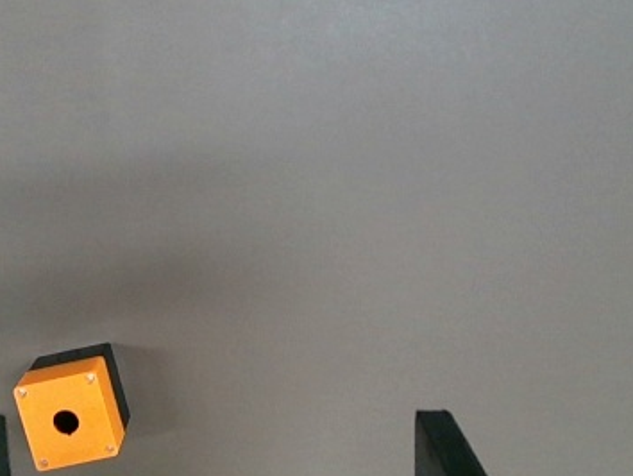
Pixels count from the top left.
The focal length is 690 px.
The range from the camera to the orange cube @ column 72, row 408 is 57.0 centimeters.
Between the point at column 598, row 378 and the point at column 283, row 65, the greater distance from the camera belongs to the point at column 598, row 378.
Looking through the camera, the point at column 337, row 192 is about 60.9 centimeters away.
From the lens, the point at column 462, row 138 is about 60.6 centimeters away.
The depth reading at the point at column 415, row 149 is 60.5 centimeters.
